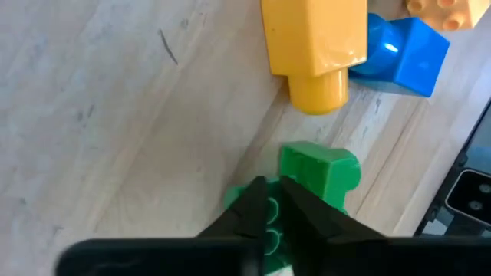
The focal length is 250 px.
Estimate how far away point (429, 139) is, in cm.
21.3
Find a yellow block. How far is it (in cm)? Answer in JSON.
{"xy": [314, 27], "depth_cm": 8.9}
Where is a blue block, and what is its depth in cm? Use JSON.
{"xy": [408, 47], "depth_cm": 11.7}
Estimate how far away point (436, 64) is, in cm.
13.2
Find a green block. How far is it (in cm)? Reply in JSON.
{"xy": [324, 169], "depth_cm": 11.2}
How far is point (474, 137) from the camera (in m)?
0.257
